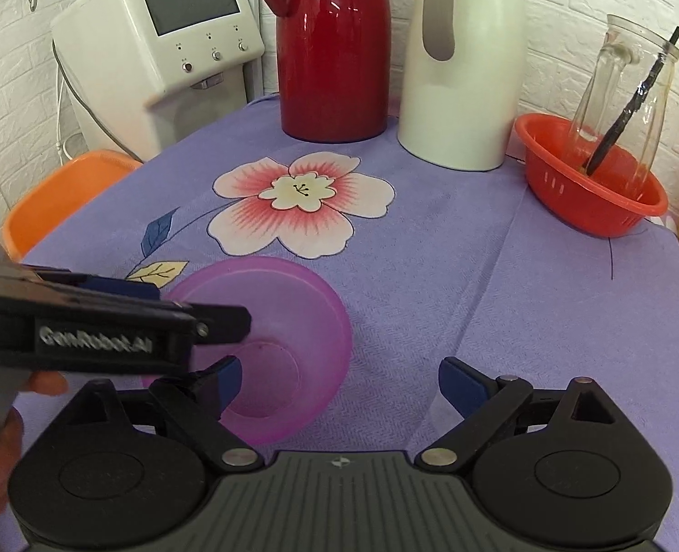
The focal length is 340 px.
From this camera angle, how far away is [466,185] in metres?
0.30

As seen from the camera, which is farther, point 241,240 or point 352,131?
point 352,131

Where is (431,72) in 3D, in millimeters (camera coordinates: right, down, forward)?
(85, -188, 266)

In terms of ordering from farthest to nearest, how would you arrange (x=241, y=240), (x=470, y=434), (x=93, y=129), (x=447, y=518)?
(x=93, y=129), (x=241, y=240), (x=470, y=434), (x=447, y=518)

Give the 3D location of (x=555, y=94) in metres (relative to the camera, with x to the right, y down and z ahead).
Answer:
(0.275, -0.232, 0.323)

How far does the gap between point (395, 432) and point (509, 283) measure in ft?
0.44

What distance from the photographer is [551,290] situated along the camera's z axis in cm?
21.8

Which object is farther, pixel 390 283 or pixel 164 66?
pixel 164 66

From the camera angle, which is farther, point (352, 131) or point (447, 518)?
point (352, 131)

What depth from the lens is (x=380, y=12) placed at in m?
0.28

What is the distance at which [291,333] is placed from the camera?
7.27 inches

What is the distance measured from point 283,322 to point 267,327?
0.01 m

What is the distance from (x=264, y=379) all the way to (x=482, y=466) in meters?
0.14

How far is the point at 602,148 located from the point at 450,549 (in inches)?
13.51

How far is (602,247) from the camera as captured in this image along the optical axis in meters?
0.25

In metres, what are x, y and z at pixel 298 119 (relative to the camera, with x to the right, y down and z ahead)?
(-0.048, -0.182, 0.365)

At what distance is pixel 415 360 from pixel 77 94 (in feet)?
2.60

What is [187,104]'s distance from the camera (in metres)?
0.47

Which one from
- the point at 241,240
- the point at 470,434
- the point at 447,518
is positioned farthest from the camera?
the point at 241,240

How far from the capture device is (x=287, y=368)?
0.597ft

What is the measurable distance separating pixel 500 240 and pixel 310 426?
201 mm

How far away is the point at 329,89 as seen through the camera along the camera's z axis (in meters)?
0.33

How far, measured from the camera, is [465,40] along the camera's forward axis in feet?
0.74
